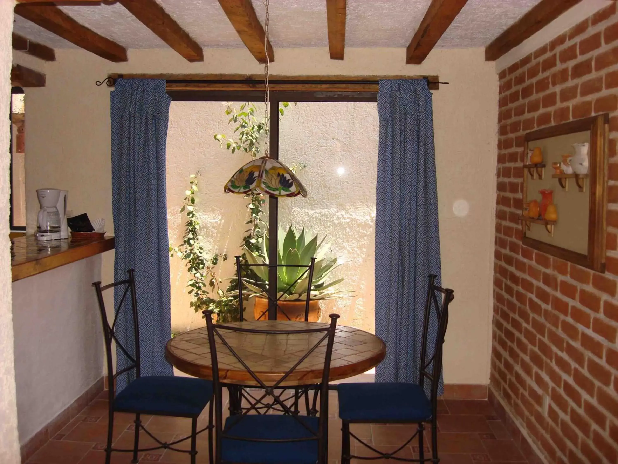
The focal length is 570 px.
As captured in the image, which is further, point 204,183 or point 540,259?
point 204,183

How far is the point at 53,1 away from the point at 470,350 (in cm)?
319

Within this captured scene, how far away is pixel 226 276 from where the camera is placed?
5027 millimetres

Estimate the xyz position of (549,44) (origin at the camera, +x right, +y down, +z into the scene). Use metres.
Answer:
(1.21, -0.94, 2.86)

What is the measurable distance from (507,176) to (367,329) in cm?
176

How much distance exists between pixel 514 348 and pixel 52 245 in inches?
109

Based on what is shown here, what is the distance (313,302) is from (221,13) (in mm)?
2163

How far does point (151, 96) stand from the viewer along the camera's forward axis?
3707mm

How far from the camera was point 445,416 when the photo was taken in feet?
11.9

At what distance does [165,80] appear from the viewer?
12.3 ft

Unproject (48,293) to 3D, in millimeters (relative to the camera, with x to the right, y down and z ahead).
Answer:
(-1479, 351, 3244)

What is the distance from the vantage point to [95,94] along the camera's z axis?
3877 millimetres

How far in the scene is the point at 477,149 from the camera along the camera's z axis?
3.78 metres

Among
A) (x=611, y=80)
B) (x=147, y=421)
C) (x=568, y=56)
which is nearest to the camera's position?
(x=611, y=80)

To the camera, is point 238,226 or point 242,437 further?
point 238,226

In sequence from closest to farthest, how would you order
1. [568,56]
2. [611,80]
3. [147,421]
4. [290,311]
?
[611,80] < [568,56] < [147,421] < [290,311]

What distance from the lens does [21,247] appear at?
3219 millimetres

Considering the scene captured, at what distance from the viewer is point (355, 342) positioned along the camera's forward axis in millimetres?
2740

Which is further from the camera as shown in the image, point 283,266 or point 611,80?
point 283,266

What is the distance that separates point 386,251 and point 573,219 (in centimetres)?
137

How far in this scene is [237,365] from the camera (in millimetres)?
2328

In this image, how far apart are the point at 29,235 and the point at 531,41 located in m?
3.36

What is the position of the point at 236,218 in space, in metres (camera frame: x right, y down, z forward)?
(-0.61, -0.11, 4.86)
